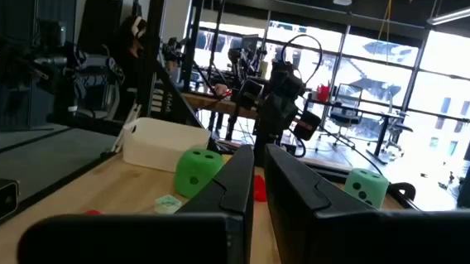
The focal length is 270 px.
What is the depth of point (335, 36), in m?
4.53
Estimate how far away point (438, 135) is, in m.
4.33
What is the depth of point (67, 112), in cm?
79.6
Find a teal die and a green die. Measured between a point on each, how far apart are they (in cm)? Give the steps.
Teal die: pixel (366, 184), depth ≈ 59.6 cm
Green die: pixel (201, 163), depth ≈ 51.1 cm
Difference across the image ≈ 35.9 cm
Depth difference = 59.6 - 51.1 = 8.5 cm
Straight-line distance = sqrt(difference across the image^2 + depth difference^2) = sqrt(35.9^2 + 8.5^2) = 36.9 cm
